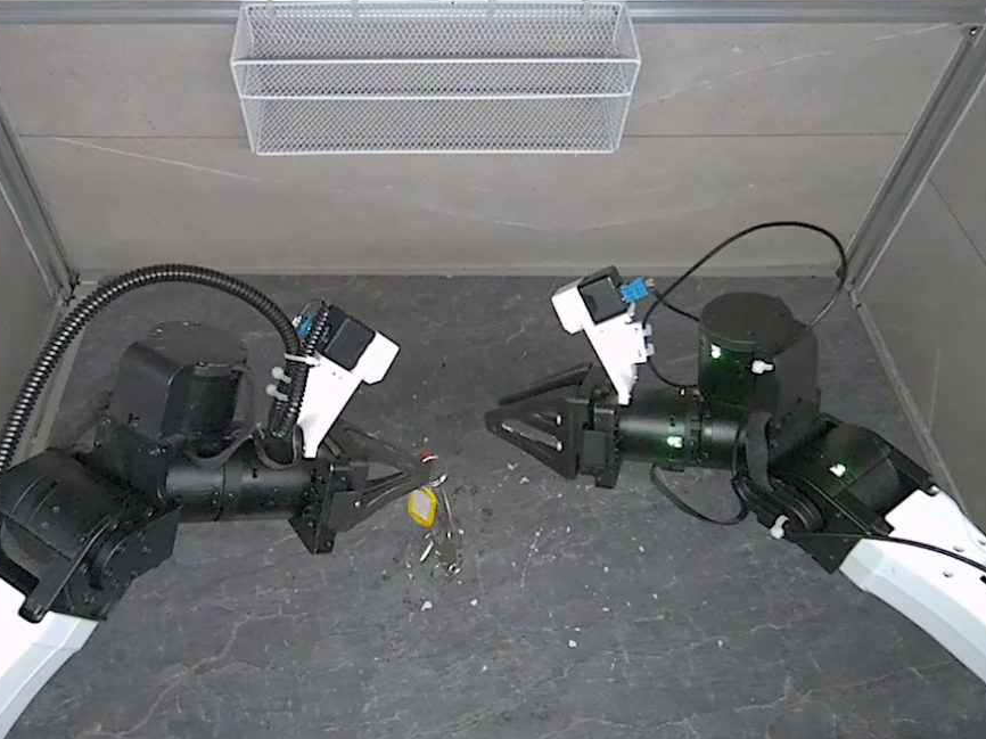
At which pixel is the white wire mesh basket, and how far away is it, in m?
(486, 88), 0.900 m
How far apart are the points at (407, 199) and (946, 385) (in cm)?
75.9
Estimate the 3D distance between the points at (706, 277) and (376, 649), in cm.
72.1
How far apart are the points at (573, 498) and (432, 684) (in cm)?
27.9
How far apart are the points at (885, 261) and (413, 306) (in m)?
0.696
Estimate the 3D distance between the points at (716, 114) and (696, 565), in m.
0.565
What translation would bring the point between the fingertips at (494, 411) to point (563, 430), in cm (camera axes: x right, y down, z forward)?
4.5, 1.0, -4.9
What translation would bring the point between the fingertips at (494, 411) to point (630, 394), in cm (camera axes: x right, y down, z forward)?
9.3, -1.7, -5.5
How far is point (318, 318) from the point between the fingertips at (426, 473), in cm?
15.5
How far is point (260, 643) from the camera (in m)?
0.890
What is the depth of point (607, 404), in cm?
56.6
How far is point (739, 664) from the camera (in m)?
0.876
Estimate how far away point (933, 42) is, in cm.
98.8
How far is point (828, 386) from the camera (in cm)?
109.9
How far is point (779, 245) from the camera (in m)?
1.237
